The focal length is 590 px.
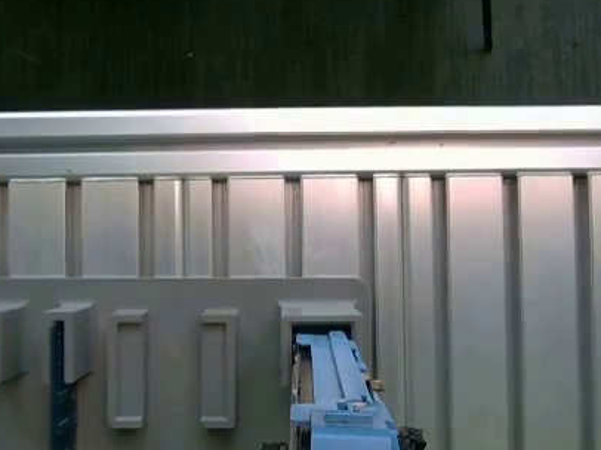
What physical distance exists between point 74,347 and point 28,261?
0.06m

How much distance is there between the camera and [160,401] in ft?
1.00

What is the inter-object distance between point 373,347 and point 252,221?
9.4 centimetres

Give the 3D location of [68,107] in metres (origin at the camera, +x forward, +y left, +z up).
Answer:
(1.133, 0.449, 0.228)

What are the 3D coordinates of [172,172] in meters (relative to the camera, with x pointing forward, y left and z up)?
(0.316, 0.069, 0.028)

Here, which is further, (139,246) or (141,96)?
(141,96)

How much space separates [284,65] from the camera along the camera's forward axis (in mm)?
1143

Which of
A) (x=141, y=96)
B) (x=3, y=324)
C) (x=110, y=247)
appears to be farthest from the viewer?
(x=141, y=96)

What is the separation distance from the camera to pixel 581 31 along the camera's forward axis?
117.5cm

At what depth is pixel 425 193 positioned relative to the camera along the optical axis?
0.32m

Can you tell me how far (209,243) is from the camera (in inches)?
12.44

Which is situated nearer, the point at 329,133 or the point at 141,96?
the point at 329,133

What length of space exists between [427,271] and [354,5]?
0.95 m

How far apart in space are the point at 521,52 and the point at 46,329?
1.12m

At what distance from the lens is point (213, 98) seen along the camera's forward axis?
1137 mm

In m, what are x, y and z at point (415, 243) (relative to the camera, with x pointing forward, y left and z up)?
(0.319, -0.062, -0.010)

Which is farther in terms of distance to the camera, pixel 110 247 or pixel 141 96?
pixel 141 96

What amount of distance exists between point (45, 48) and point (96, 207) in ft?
3.17

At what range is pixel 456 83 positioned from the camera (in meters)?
1.16

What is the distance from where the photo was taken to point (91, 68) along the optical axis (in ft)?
3.72

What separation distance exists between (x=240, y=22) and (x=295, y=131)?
2.954 feet

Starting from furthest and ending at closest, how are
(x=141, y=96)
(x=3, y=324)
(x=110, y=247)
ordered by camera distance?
(x=141, y=96), (x=110, y=247), (x=3, y=324)

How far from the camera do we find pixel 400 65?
3.776 feet
